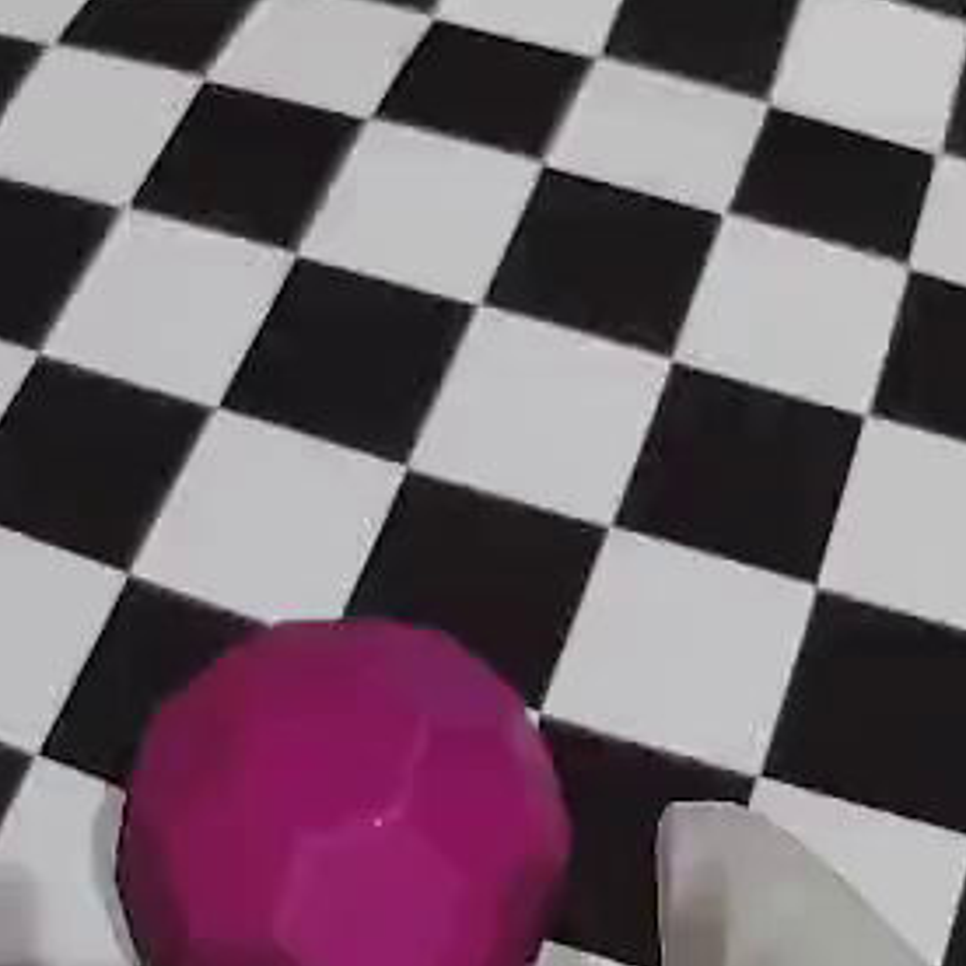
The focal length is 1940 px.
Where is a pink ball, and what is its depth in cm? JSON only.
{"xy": [344, 817], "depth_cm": 13.1}
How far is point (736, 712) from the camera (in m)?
0.169
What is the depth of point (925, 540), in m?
0.178
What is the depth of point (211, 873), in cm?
13.2
